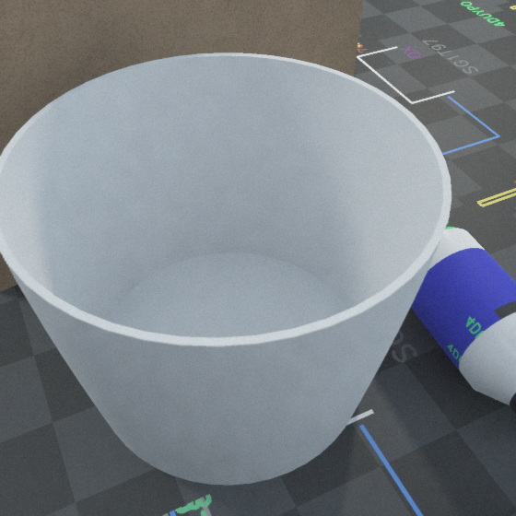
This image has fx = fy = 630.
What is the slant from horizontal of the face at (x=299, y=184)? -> approx. 82 deg
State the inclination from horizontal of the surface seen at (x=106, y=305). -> approx. 81 deg
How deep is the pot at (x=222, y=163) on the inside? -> approx. 0.111 meters
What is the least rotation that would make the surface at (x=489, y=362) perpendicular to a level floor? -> approx. 25 deg
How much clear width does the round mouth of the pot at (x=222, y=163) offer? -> approx. 0.156 meters
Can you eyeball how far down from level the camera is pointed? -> approx. 46 deg
